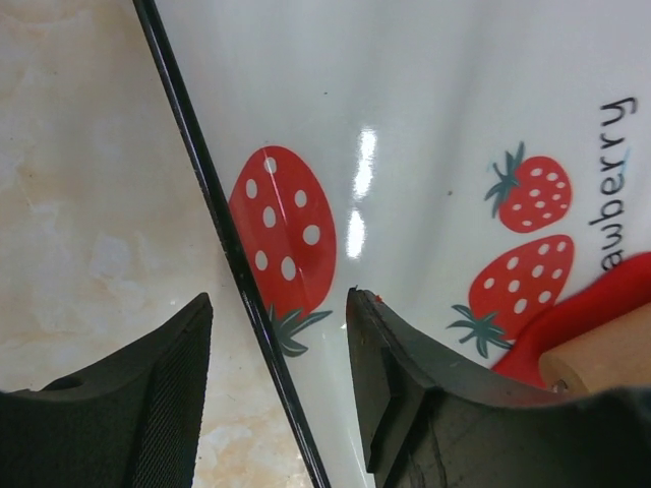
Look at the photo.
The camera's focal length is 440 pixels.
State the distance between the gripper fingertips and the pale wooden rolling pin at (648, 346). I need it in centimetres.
16.0cm
